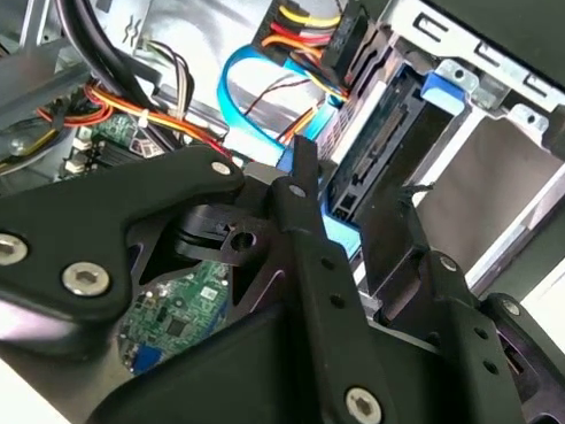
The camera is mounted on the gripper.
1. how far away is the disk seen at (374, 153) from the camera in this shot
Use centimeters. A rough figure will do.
19 cm
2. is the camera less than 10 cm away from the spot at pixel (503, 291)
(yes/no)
No
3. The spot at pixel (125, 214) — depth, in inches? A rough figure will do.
3 in
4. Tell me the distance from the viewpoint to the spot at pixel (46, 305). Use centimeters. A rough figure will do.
6 cm
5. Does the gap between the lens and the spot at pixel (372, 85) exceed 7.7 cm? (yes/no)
Yes
